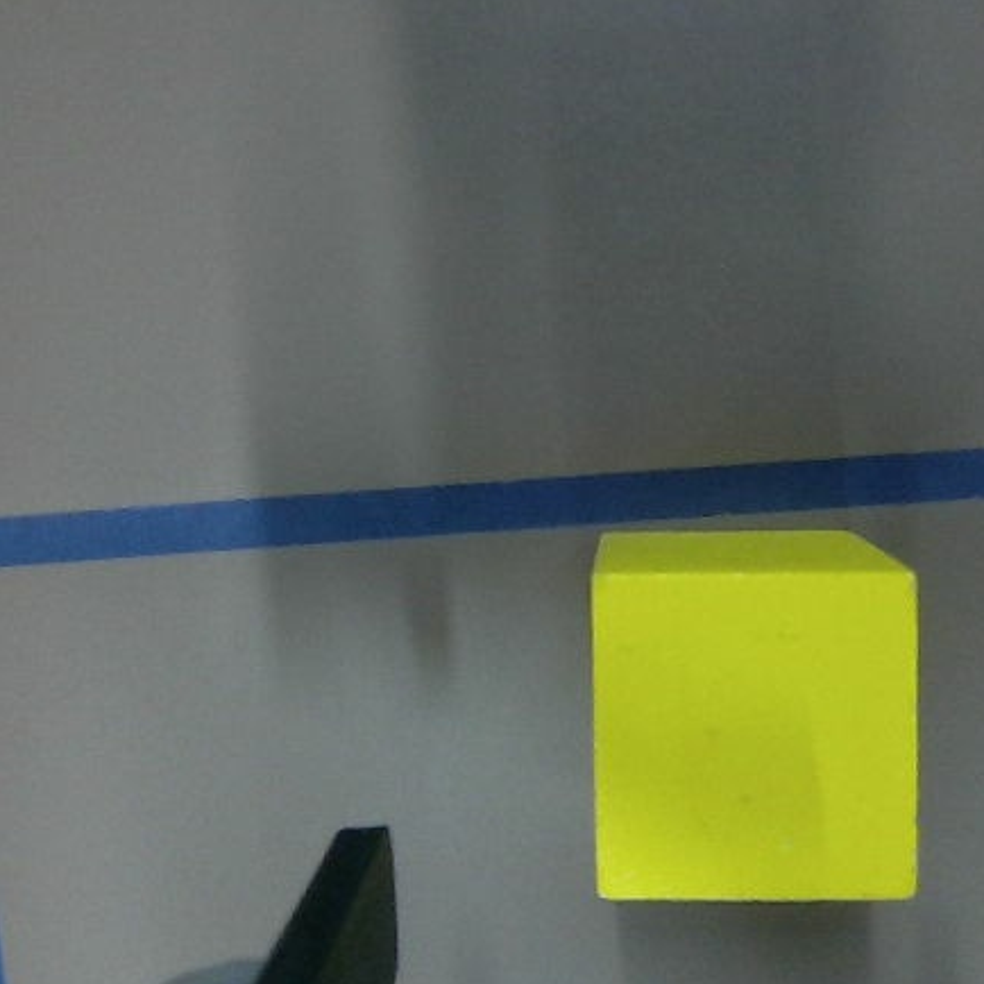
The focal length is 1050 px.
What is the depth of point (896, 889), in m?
0.162
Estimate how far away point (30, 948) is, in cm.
21.3
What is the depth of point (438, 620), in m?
0.209
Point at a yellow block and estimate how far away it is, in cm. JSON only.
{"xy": [756, 728], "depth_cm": 16.1}
